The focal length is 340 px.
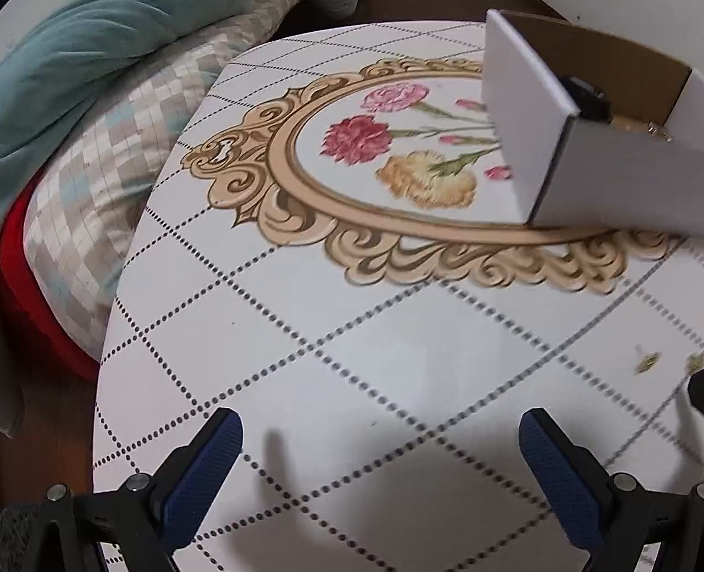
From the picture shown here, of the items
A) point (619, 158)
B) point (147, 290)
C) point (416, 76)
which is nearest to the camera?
point (619, 158)

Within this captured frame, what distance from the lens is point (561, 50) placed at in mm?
148

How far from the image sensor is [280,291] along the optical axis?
0.528ft

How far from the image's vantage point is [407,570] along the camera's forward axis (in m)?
0.10

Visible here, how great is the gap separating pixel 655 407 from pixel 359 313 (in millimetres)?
152

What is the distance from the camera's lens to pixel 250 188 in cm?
19.6

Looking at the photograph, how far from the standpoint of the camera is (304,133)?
0.21m

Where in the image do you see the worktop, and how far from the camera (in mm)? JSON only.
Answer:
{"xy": [376, 356], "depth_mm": 139}

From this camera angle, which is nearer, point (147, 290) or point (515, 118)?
point (515, 118)

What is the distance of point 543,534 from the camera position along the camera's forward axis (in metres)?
0.09

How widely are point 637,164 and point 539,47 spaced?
116 millimetres

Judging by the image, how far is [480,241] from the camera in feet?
0.50

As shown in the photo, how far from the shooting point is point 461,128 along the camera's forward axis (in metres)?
0.19

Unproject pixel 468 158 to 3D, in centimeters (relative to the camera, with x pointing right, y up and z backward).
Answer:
(6.6, 7.5, -17.7)

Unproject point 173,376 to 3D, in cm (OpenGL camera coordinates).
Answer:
(-9.3, -4.5, -15.2)

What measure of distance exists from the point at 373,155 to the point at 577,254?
12.6cm

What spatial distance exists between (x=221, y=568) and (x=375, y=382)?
0.12 meters

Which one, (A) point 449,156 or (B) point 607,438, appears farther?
(A) point 449,156
